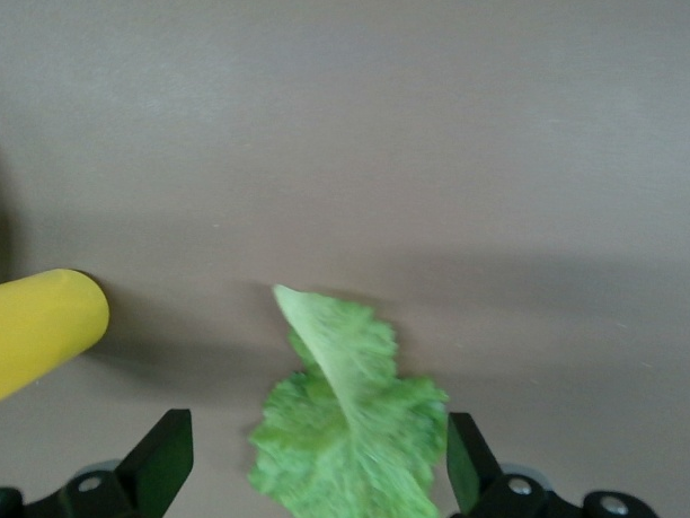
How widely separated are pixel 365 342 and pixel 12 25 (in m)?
0.237

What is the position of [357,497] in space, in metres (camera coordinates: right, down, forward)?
(0.007, 0.136, 0.247)

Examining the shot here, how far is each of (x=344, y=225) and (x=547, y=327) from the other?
0.126 meters

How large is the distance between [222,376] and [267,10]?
0.641 ft

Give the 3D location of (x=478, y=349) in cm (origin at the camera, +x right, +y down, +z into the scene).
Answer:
(7.5, 5.1, 24.3)

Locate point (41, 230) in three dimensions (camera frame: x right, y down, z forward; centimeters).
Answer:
(-16.6, -1.5, 23.9)

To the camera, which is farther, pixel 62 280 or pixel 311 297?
pixel 62 280

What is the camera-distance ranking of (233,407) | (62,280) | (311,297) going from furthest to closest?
1. (233,407)
2. (62,280)
3. (311,297)

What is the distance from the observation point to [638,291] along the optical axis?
23.4 cm

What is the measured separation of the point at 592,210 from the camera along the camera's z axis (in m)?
0.227

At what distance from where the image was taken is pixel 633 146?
0.221m

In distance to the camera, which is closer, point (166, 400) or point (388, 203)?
point (388, 203)

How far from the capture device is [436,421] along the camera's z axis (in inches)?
9.61

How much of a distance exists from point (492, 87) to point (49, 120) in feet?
0.749

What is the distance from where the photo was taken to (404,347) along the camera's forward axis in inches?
9.60

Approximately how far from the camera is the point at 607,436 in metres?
0.249

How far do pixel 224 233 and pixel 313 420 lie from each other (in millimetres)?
113

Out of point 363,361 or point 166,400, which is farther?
point 166,400

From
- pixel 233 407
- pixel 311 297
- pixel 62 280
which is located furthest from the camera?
pixel 233 407

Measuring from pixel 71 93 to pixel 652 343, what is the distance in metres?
0.340

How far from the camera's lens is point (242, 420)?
0.837 ft

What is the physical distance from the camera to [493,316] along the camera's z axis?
239 millimetres

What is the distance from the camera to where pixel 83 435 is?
0.261m
